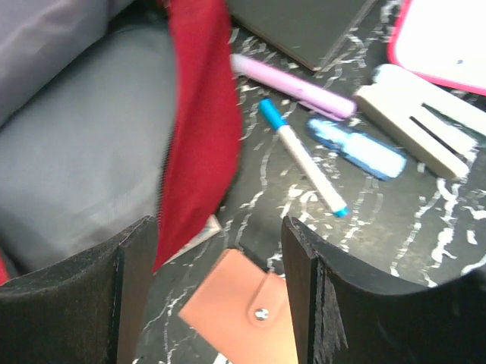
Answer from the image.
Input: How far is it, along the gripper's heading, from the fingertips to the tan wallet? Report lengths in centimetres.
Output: about 1.2 centimeters
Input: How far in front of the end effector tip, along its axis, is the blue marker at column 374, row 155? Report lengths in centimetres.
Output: about 10.9 centimeters
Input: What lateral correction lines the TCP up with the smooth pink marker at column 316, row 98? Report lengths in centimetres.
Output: right by 7.8 centimeters
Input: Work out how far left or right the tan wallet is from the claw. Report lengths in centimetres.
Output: right by 0.8 centimeters
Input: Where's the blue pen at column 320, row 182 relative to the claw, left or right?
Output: right
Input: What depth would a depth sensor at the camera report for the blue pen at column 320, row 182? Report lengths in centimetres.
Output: about 28.2 centimeters
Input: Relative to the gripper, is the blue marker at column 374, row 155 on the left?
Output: no
